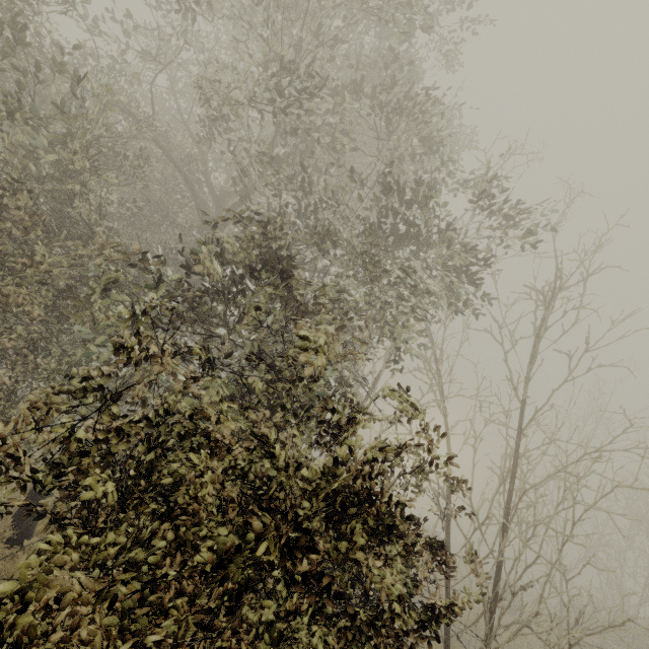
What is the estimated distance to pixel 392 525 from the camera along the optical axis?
88.8 inches

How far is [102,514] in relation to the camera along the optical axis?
8.59 feet

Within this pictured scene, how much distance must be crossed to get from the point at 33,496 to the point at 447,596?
28.1 ft

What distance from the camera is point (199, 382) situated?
265cm

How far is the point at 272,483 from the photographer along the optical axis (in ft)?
5.53

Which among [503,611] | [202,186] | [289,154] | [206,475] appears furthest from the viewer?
[202,186]

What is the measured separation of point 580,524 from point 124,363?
2483 cm

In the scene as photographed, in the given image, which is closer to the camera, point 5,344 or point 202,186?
point 5,344

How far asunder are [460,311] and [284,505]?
5792 millimetres

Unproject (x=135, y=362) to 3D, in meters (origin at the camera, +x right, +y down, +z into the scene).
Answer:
(-1.34, 0.27, 2.31)

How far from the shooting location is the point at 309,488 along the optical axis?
2496 millimetres

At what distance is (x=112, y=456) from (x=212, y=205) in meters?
11.7

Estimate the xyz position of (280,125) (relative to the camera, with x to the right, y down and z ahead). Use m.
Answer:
(-1.08, -4.88, 7.95)

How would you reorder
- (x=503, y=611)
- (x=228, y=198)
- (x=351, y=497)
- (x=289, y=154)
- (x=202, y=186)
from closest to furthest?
(x=351, y=497)
(x=503, y=611)
(x=289, y=154)
(x=202, y=186)
(x=228, y=198)

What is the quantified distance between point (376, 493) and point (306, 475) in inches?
19.8

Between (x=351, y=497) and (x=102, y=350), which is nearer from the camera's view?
(x=351, y=497)

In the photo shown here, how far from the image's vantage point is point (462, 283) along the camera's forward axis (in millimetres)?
6910

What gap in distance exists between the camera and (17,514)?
6629 mm

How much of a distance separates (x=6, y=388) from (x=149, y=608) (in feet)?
20.0

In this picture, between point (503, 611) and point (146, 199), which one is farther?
point (146, 199)

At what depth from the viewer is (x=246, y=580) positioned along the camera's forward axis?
5.22 ft

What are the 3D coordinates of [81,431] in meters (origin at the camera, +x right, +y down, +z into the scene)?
(-1.72, 0.76, 2.30)

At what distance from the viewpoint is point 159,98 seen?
11828 mm
